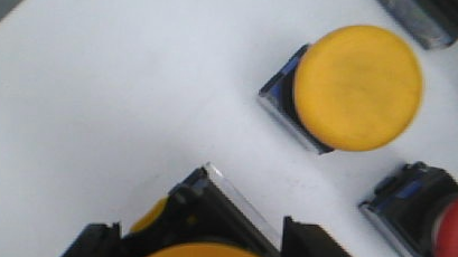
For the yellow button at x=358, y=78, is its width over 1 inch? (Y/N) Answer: Y
